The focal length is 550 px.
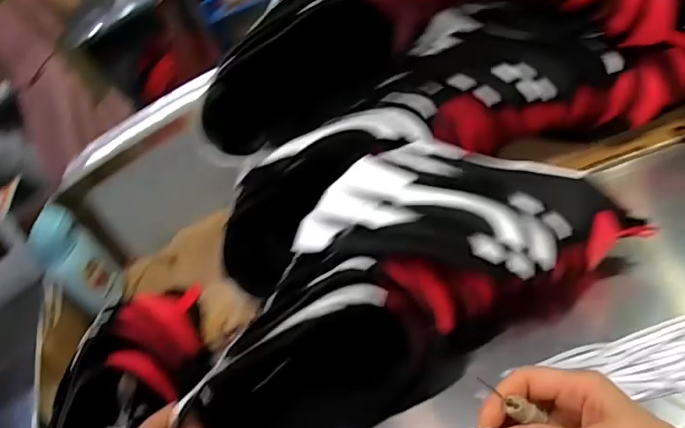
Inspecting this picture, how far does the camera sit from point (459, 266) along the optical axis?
479 mm

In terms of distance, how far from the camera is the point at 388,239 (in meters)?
0.47

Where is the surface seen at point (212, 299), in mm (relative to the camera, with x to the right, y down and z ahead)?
(-171, 101, 678)

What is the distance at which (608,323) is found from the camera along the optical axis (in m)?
0.56

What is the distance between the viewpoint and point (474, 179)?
0.49 metres

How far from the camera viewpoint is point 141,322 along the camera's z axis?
0.57 metres

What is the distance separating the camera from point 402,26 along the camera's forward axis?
601 mm

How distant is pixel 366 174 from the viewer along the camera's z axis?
0.51 meters

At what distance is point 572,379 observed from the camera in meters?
0.27

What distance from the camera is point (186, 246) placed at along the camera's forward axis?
798mm
